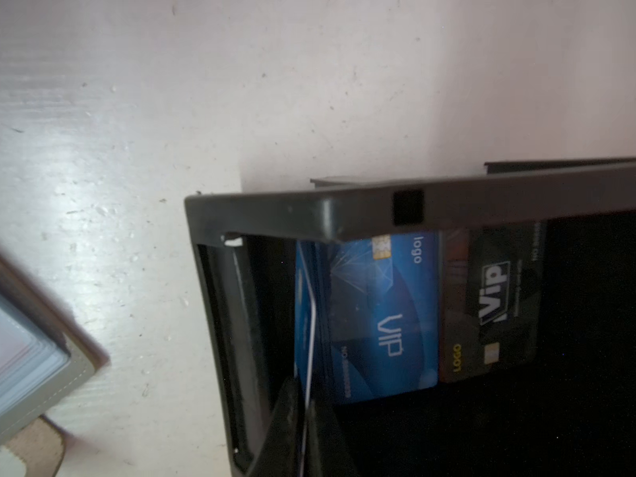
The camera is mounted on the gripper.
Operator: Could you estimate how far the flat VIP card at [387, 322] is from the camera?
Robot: 12.9 cm.
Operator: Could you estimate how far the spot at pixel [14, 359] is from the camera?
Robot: 10.8 cm.
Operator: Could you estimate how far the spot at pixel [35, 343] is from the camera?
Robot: 11.0 cm.
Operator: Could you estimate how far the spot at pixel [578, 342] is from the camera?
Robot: 13.4 cm.
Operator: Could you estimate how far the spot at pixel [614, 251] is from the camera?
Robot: 11.7 cm.
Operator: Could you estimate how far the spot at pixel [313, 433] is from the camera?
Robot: 6.8 cm.
